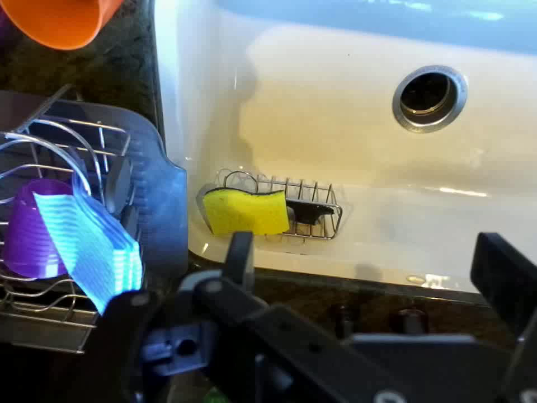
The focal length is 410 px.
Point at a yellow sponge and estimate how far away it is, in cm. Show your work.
Location: (240, 210)
Opposite edges: (205, 211), (286, 210)
Apparent span = √((286 - 205)² + (211 - 210)²) = 81 px
True span ≈ 11.7 cm
Depth = focal length × true span / apparent span = 410 × 11.7 / 81 = 59.2 cm
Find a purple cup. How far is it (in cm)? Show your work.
Location: (32, 259)
Opposite edges: (32, 277), (40, 179)
Apparent span = √((40 - 32)² + (277 - 179)²) = 98 px
True span ≈ 10.1 cm
Depth = focal length × true span / apparent span = 410 × 10.1 / 98 = 42.3 cm
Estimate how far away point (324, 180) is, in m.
0.748
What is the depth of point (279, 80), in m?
0.635
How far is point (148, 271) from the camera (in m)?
0.551
